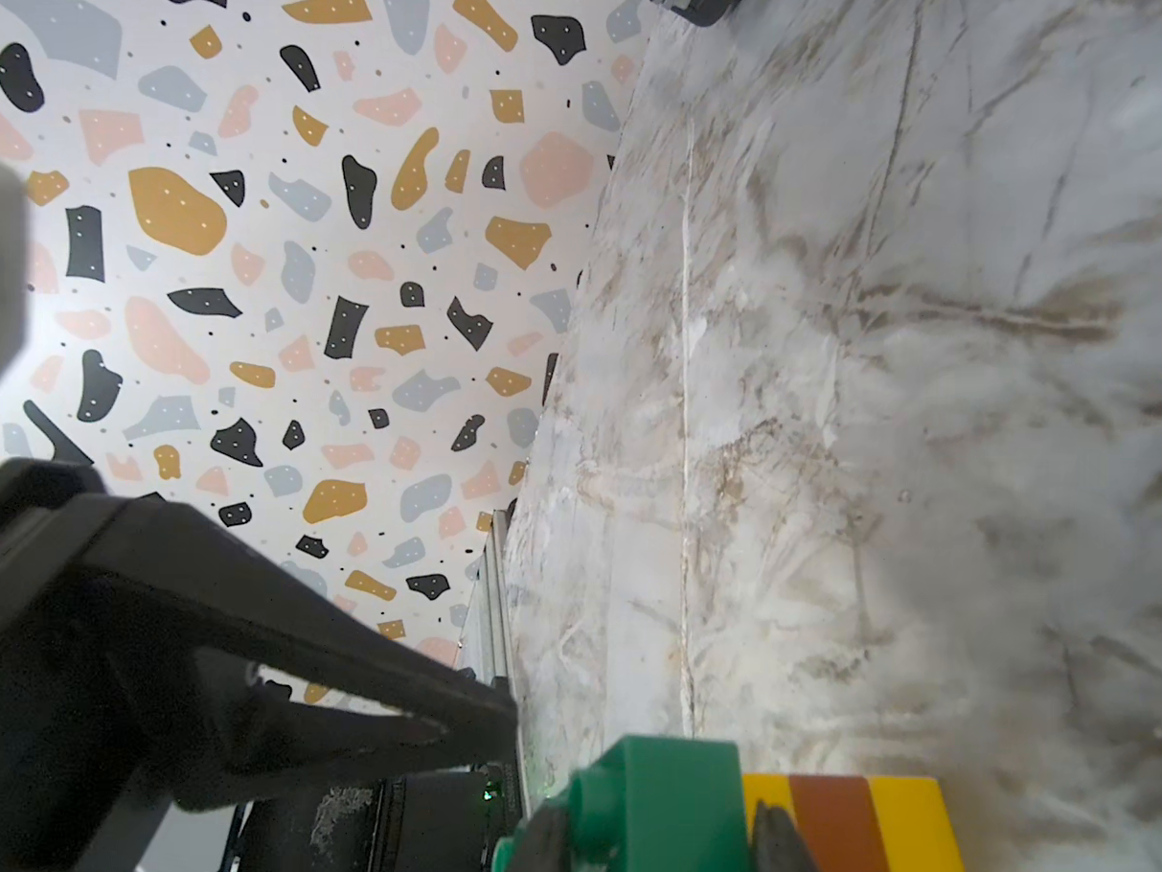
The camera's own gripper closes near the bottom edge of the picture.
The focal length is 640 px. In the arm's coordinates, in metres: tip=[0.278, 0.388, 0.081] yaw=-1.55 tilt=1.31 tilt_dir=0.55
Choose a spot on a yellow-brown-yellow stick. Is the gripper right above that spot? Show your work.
Yellow-brown-yellow stick: at (864, 870)
Going straight down, the gripper lands at: (669, 842)
Offset right in the image ≈ -0.007 m, ignoring height (the point only appears right of the landing spot because of the viewpoint)
Offset up in the image ≈ -0.003 m
Image right, in the arm's axes = (cos(yaw), sin(yaw)) = (cos(-1.55), sin(-1.55)) = (0.021, -1.000)
Image up, in the arm's axes = (-sin(yaw), cos(yaw)) = (1.000, 0.021)
Move = offset right * image right + offset up * image up = -0.007 * (0.021, -1.000) + (-0.003) * (1.000, 0.021) = (-0.003, 0.007) m
New position = tip + move = (0.278, 0.388) + (-0.003, 0.007) = (0.275, 0.395) m
Distance to move = sqrt((-0.003)^2 + 0.007^2) = 0.008 m
Lined up (within 0.02 m)? 0.008 < 0.02, so yes
